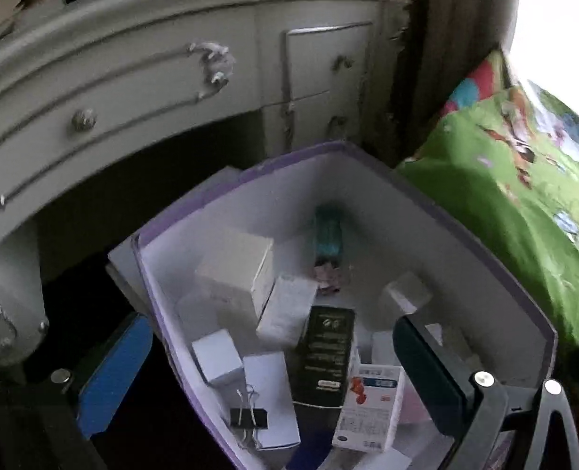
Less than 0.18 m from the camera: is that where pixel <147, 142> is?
no
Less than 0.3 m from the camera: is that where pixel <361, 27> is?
no
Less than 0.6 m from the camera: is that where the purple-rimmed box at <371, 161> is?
yes
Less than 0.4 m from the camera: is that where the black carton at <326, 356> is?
yes
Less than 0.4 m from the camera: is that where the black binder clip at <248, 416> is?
yes
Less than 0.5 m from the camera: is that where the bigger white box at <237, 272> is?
yes
